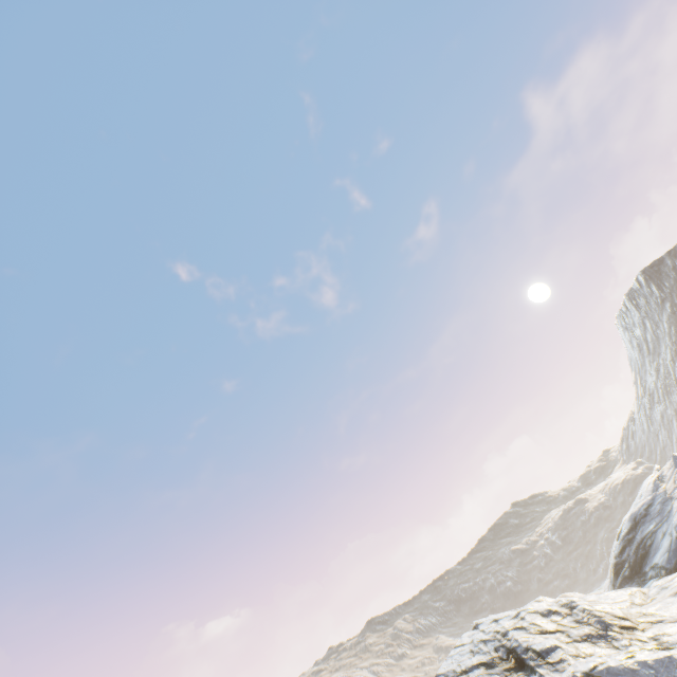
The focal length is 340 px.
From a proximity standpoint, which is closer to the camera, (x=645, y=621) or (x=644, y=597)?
(x=645, y=621)

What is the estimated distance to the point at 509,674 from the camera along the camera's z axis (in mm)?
14695

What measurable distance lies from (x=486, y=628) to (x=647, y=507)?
55.7 ft

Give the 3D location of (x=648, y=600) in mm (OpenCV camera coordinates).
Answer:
(17484, 14744, 19062)

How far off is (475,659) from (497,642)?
1475 millimetres

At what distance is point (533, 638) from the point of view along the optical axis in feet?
51.9

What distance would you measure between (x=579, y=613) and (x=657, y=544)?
41.6ft

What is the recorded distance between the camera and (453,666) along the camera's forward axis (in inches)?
681

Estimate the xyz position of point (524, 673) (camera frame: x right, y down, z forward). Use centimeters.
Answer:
(782, 1409, 1425)

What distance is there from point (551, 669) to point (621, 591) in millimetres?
13248

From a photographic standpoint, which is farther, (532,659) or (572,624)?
(572,624)

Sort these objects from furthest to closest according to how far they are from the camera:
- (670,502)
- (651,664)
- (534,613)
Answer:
(670,502), (534,613), (651,664)

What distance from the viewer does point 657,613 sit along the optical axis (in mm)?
15125

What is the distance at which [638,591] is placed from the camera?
822 inches

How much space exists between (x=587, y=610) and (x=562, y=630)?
5.48 feet

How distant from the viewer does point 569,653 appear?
1394cm

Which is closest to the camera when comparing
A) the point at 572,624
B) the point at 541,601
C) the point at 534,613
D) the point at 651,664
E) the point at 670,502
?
the point at 651,664

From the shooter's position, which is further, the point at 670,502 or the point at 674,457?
the point at 674,457

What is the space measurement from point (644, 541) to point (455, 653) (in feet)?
57.7

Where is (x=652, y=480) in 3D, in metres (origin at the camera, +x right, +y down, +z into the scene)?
(25.63, 11.62, 27.66)

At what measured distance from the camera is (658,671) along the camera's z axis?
390 inches

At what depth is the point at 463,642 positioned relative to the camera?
19.6 m

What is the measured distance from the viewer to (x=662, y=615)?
48.6 ft
